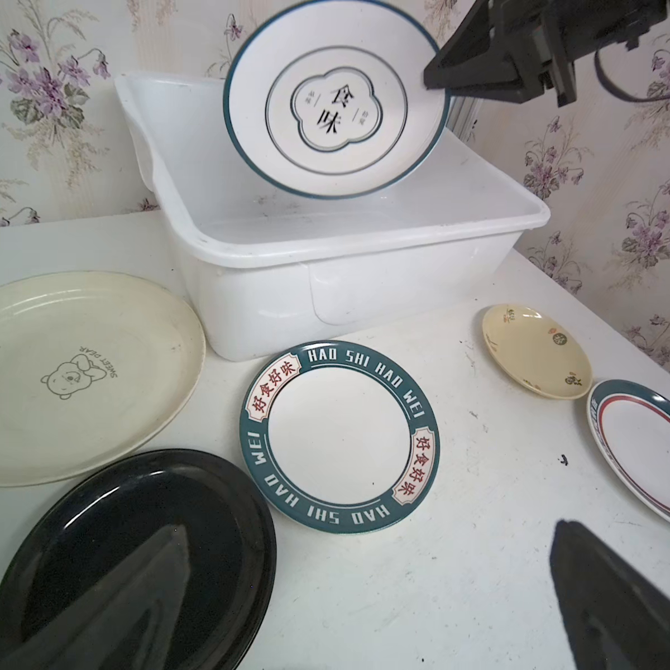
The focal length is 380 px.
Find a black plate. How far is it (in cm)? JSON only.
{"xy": [154, 489], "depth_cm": 26.7}
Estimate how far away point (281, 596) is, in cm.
25.8
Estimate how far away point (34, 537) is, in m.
0.228
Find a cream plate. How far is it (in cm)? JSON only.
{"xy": [57, 368], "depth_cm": 31.5}
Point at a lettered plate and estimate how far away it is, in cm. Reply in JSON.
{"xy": [336, 424], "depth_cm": 35.1}
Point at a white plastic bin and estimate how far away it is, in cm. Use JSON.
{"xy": [296, 268], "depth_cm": 29.9}
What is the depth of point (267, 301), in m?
0.312
